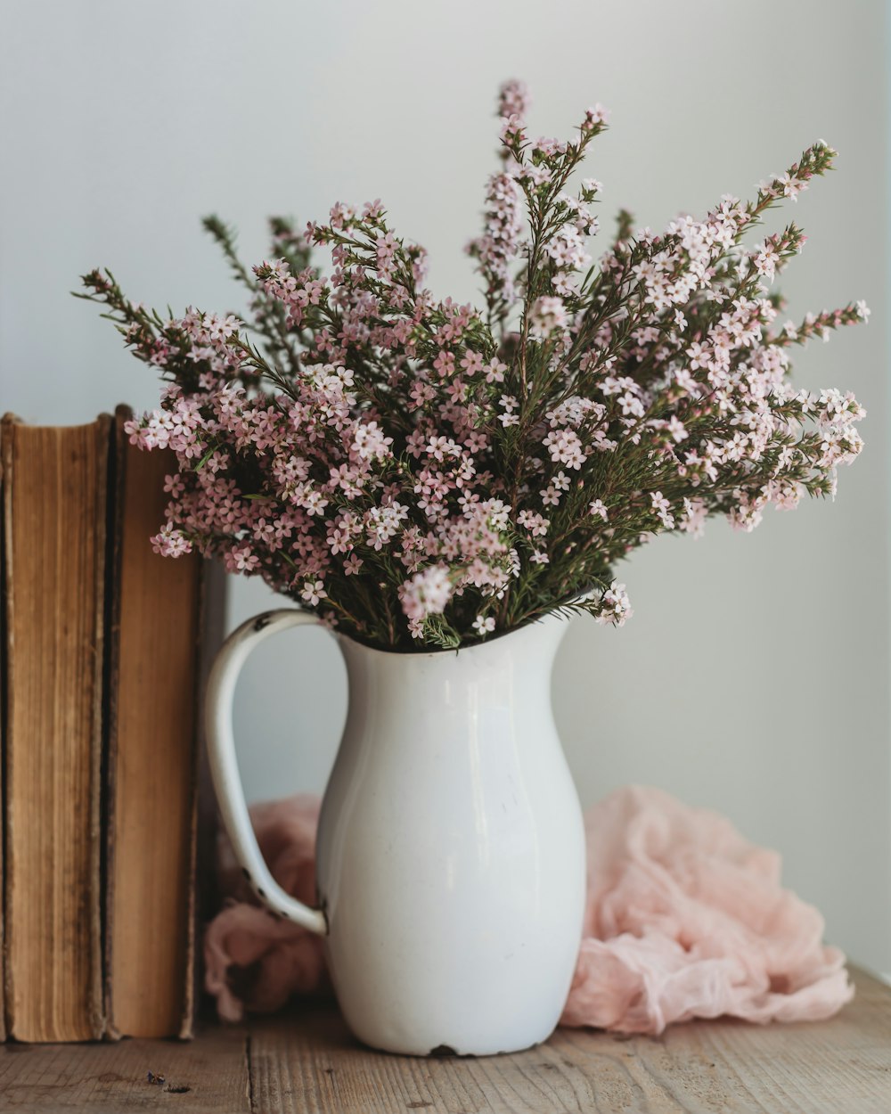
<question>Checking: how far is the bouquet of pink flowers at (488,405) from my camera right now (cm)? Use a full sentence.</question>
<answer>The depth of the bouquet of pink flowers at (488,405) is 65.8 cm.</answer>
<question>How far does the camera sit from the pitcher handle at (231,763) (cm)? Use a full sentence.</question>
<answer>The distance from the camera to the pitcher handle at (231,763) is 71.4 cm.</answer>
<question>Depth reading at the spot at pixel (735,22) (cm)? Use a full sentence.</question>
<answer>From the lens, the spot at pixel (735,22) is about 94.2 cm away.</answer>
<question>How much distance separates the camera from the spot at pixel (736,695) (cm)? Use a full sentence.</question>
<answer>The spot at pixel (736,695) sits 95.1 cm from the camera.</answer>
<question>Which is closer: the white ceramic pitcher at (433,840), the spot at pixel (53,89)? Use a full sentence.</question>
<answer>Comparing the white ceramic pitcher at (433,840) with the spot at pixel (53,89), the nearer to the camera is the white ceramic pitcher at (433,840).</answer>
